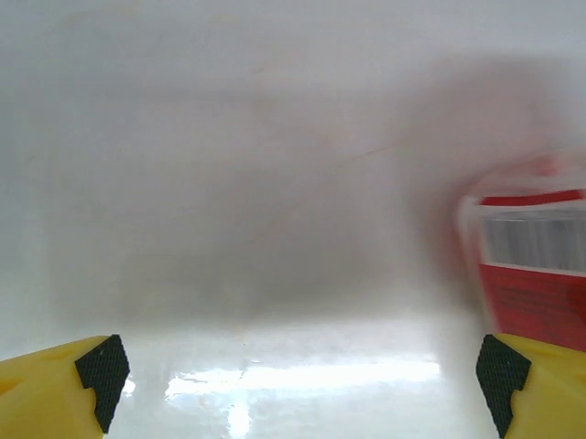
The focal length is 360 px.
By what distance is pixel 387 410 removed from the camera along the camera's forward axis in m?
0.139

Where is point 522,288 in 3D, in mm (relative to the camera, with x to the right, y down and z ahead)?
(75, 23, 116)

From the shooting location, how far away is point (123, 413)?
12.7cm

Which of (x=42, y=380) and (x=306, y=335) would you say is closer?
(x=42, y=380)

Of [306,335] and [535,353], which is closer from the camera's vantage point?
[535,353]

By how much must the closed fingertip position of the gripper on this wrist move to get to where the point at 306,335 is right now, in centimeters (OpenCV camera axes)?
(0.3, 0.8, 4.0)

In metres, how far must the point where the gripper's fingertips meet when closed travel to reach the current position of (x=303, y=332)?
0.041

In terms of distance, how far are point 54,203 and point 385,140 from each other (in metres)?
0.118

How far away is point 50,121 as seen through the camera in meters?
0.119

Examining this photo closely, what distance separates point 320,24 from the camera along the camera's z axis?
128 millimetres

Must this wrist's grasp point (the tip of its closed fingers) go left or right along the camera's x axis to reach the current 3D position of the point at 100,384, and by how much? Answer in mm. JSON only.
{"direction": "left", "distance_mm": 47}

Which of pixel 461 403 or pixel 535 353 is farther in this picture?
pixel 461 403

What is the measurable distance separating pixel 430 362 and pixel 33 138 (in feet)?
0.540

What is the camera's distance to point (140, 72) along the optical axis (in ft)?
0.399

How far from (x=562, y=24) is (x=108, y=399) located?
201 mm

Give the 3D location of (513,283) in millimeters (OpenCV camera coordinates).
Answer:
(74, 22, 119)

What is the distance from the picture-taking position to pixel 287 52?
0.418 ft

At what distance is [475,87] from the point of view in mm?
137

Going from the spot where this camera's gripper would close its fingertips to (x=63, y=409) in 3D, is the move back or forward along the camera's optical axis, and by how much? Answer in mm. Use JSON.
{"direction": "back", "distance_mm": 21}

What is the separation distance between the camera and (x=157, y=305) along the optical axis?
12.6 cm

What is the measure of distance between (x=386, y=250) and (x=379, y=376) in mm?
49

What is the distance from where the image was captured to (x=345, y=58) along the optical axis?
0.130 m

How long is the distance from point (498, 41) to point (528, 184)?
0.056m

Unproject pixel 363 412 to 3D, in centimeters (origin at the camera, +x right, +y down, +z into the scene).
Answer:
(2.7, 7.5, 13.8)

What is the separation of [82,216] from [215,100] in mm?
60
